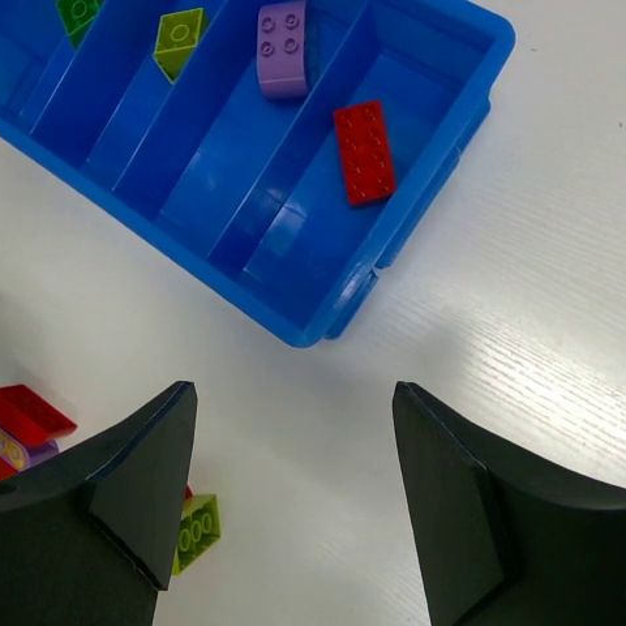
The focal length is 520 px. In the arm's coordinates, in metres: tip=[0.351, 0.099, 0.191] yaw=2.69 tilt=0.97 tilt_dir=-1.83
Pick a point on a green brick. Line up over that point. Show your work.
Green brick: pixel (181, 29)
Where the gripper would land: (377, 376)
Offset right in the picture: about -0.120 m
Offset up in the picture: about 0.233 m
Picture right, in the arm's axes = (cos(yaw), sin(yaw)) = (cos(2.69), sin(2.69)) = (-0.900, 0.436)
Picture up, in the arm's axes = (-sin(yaw), cos(yaw)) = (-0.436, -0.900)
Move = offset right * picture right + offset up * picture up = -0.120 * (-0.900, 0.436) + 0.233 * (-0.436, -0.900) = (0.006, -0.262) m
New position = tip + move = (0.351, 0.099) + (0.006, -0.262) = (0.357, -0.163) m
Distance to move = sqrt(0.006^2 + (-0.262)^2) = 0.262 m
Lined up before moving (within 0.02 m)? 0.262 >= 0.02, so no
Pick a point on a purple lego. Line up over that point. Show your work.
Purple lego: pixel (281, 55)
Where the gripper would land: (377, 376)
Offset right in the picture: about -0.052 m
Offset up in the picture: about 0.205 m
Picture right, in the arm's axes = (cos(yaw), sin(yaw)) = (cos(2.69), sin(2.69)) = (-0.900, 0.436)
Picture up, in the arm's axes = (-sin(yaw), cos(yaw)) = (-0.436, -0.900)
Move = offset right * picture right + offset up * picture up = -0.052 * (-0.900, 0.436) + 0.205 * (-0.436, -0.900) = (-0.043, -0.207) m
New position = tip + move = (0.351, 0.099) + (-0.043, -0.207) = (0.308, -0.108) m
Distance to move = sqrt((-0.043)^2 + (-0.207)^2) = 0.211 m
Lined up before moving (within 0.02 m)? 0.211 >= 0.02, so no
